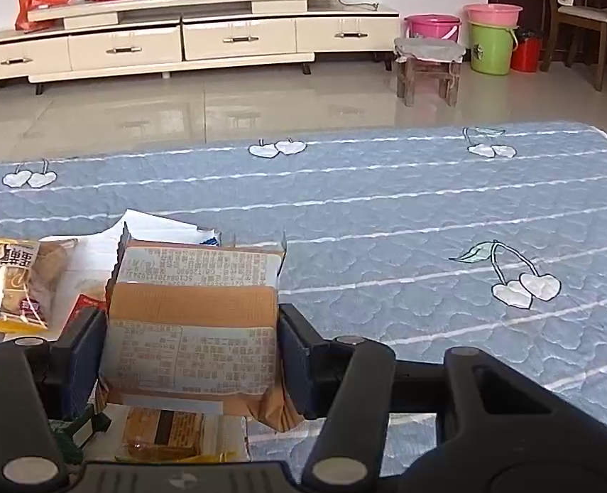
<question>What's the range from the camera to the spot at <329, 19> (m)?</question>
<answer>2.47 metres</answer>
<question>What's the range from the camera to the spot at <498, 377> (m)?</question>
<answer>0.09 metres</answer>
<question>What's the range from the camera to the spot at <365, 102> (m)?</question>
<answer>2.24 metres</answer>
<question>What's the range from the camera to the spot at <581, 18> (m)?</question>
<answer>2.49 metres</answer>
